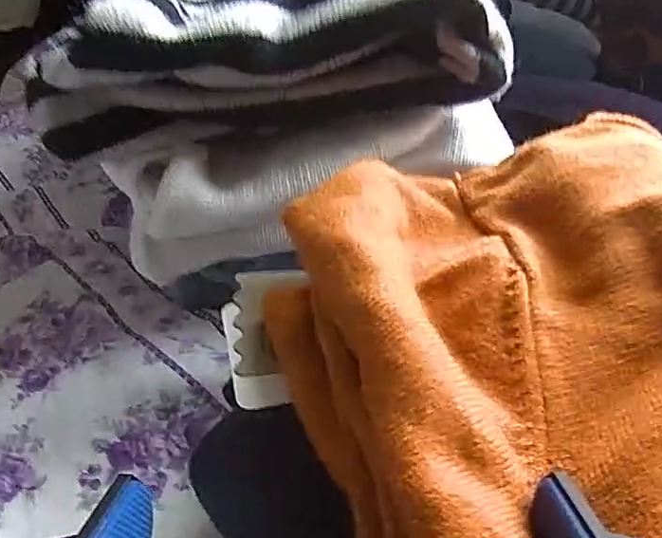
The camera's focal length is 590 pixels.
### What is the distance between the camera and the surface at [535, 210] (cm)? No need to be exact. Leave out the unit.
15

### quick q: the surface at [601, 377] farther from cam than the surface at [74, 101]? Return a boolean.
false

### Which is farther out, the surface at [379, 426] or the surface at [372, 140]?
surface at [372, 140]

